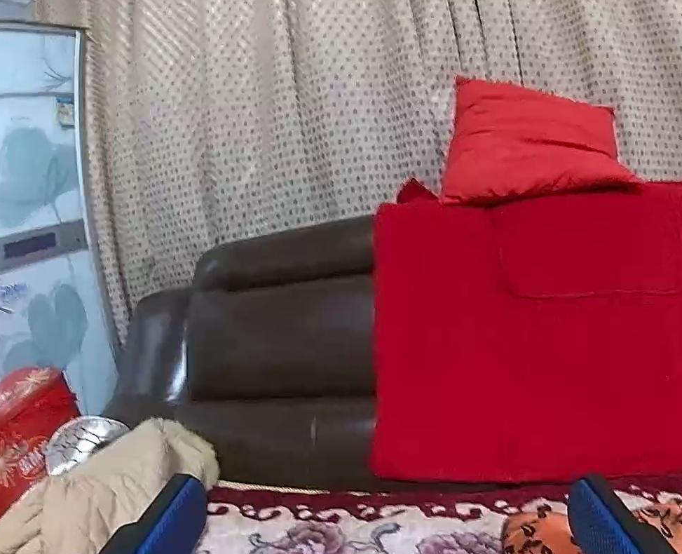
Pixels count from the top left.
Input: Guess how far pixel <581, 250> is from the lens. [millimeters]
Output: 621
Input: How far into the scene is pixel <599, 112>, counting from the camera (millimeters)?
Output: 779
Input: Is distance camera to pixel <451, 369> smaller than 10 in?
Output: nope
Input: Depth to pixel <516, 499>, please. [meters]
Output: 0.468
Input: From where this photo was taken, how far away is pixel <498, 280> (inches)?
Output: 26.0
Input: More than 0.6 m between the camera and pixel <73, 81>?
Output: yep
